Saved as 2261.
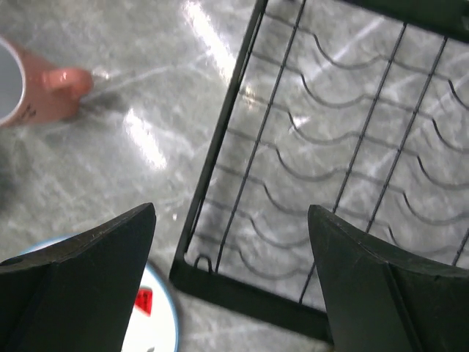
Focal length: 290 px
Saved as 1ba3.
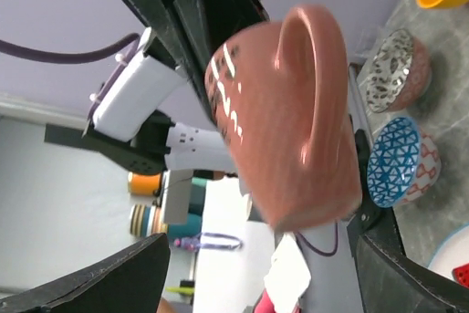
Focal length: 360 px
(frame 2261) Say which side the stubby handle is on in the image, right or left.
left
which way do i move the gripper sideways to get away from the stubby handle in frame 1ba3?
left
